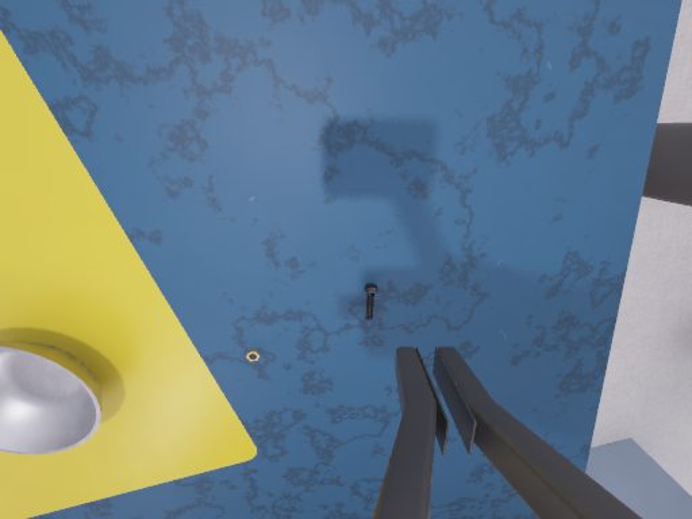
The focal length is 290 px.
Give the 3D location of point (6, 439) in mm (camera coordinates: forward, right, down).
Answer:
(222, -264, 140)

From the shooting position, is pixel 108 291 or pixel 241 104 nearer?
pixel 241 104

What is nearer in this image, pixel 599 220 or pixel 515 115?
pixel 515 115

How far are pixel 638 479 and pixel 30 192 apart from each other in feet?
7.717

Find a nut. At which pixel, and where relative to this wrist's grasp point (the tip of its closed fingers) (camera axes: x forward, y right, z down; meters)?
(253, 352), offset (0.126, -0.108, 0.038)

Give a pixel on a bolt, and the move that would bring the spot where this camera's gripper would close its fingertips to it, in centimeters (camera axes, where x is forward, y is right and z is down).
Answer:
(369,299), offset (11.5, -1.2, -0.8)

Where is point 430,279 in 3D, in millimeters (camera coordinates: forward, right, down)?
(233, 69, 16)

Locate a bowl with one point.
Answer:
[45,399]

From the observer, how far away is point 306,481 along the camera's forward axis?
32.8 centimetres

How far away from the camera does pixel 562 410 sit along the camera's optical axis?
1.059ft

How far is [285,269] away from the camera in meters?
0.216

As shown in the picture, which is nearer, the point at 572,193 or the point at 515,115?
the point at 515,115

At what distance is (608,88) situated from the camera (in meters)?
0.187

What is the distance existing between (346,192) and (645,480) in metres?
2.219

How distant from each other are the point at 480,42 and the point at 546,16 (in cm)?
4.0

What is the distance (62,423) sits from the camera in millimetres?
235

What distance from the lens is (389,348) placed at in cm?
25.8

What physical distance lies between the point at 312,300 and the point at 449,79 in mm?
178

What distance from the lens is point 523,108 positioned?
18.6 cm

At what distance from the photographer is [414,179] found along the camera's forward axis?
7.79 inches
